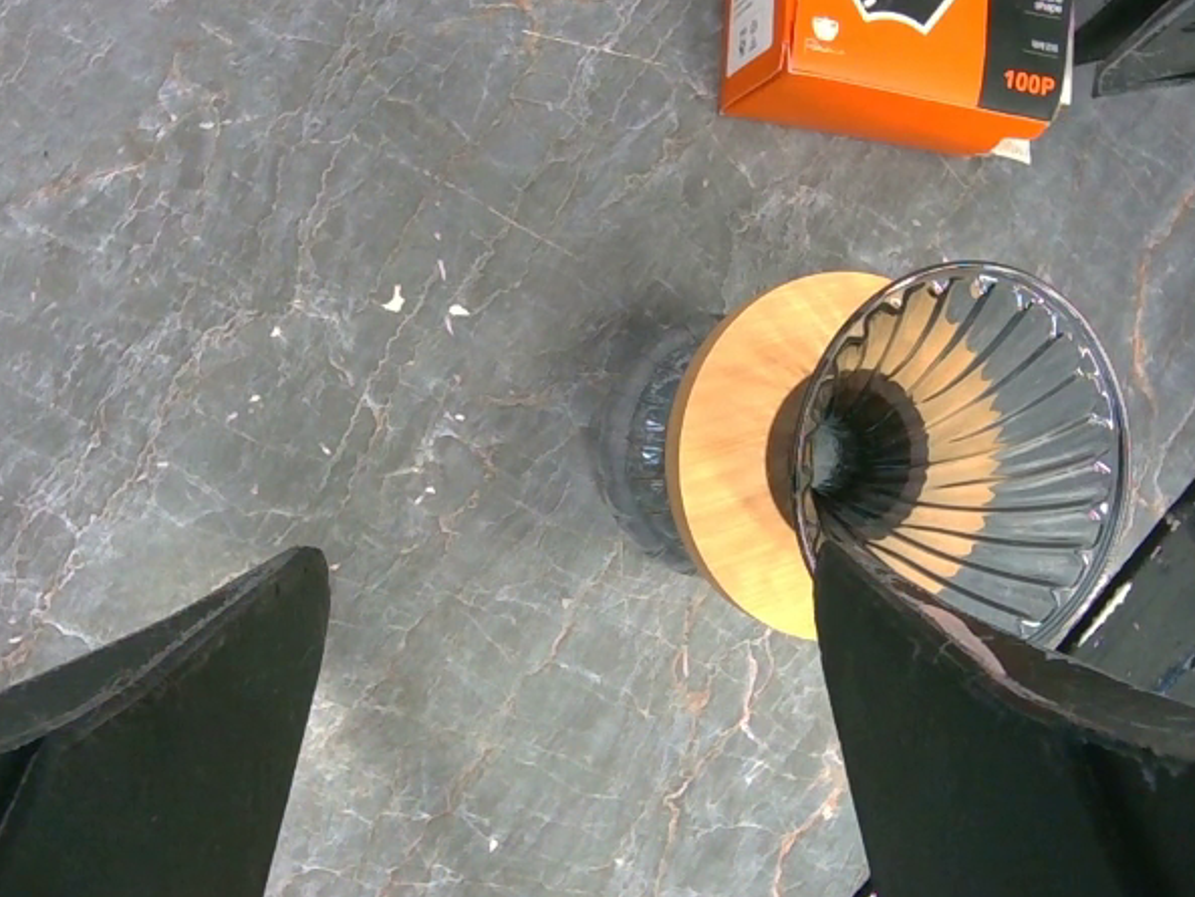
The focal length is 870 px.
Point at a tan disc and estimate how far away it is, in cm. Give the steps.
Pixel: (756, 359)
Opposite edges: (728, 597), (793, 281)
Size in pixels = √((793 − 728)² + (597 − 281)²) = 323 px
Actual size ≈ 10.1 cm
Depth = focal length × actual size ÷ size in pixels = 870 × 10.1 ÷ 323 = 27.2 cm
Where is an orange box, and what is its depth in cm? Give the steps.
Pixel: (899, 57)
Opposite edges: (724, 62), (1067, 62)
Size in pixels = 1067 − 724 = 343 px
Actual size ≈ 14.3 cm
Depth = focal length × actual size ÷ size in pixels = 870 × 14.3 ÷ 343 = 36.3 cm
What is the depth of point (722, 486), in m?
0.270
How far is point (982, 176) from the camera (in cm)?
41.9
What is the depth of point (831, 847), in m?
0.415
